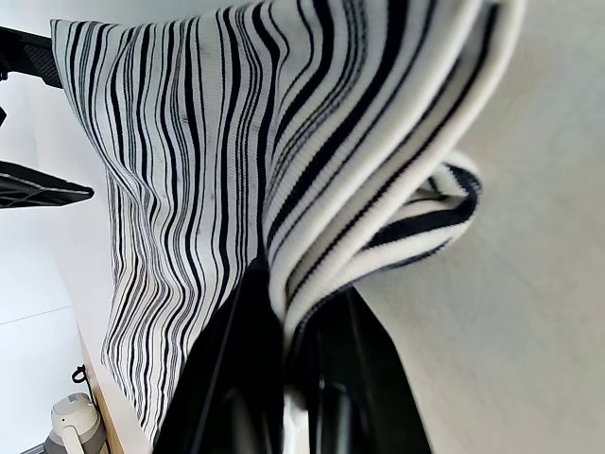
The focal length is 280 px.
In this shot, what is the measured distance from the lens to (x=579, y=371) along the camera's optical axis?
66 mm

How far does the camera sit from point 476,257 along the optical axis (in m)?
0.070

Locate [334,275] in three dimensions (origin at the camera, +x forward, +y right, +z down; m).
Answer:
(0.062, 0.006, 0.007)

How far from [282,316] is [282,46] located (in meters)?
0.075

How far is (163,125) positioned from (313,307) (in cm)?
12.0

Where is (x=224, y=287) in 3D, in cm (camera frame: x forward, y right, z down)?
(12.7, -3.5, 1.9)

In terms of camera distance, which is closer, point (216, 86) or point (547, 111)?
point (547, 111)

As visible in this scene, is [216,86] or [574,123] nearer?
[574,123]

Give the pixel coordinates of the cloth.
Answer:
(284, 142)

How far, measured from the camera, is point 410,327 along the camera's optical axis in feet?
0.265

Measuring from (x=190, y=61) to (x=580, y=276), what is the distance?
0.142 meters

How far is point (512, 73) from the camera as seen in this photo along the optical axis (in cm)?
6.4

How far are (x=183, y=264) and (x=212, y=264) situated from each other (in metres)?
0.023

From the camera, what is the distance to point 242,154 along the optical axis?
105 millimetres

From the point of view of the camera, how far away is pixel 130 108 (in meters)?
0.148

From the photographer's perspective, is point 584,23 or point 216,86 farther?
point 216,86

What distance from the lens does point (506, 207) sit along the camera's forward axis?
6.8cm

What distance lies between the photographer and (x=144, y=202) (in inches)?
6.23
